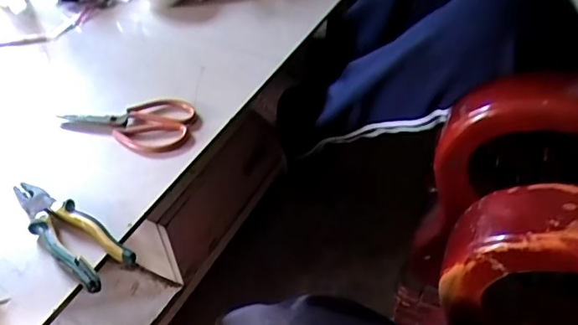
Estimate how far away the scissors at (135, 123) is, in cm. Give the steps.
Edges: (66, 122), (187, 102)
True span across the line of sight ≈ 17.7 cm
Span in pixels = √((187 − 66)² + (122 − 102)²) = 123 px
Focal length ≈ 480 px
Depth = focal length × true span ÷ span in pixels = 480 × 17.7 ÷ 123 = 69.1 cm
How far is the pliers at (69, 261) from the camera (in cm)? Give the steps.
Edges: (13, 188), (134, 264)
True span across the line of sight ≈ 16.4 cm
Span in pixels = √((134 − 13)² + (264 − 188)²) = 143 px
Depth = focal length × true span ÷ span in pixels = 480 × 16.4 ÷ 143 = 55.0 cm
